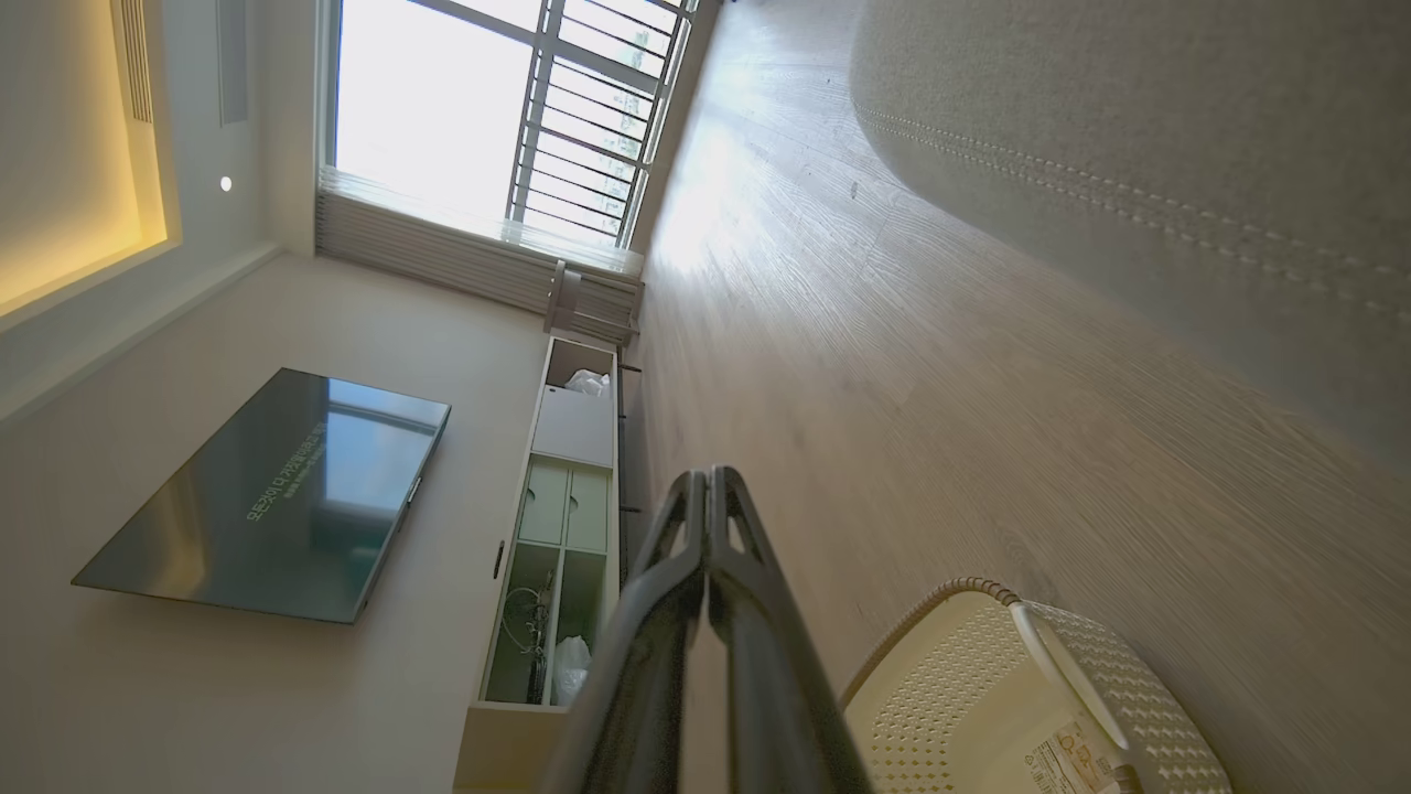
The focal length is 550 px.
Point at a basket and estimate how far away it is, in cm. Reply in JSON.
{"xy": [1006, 701], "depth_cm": 51.6}
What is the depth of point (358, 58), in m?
2.985
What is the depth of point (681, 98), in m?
3.212
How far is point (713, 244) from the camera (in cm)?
203.9
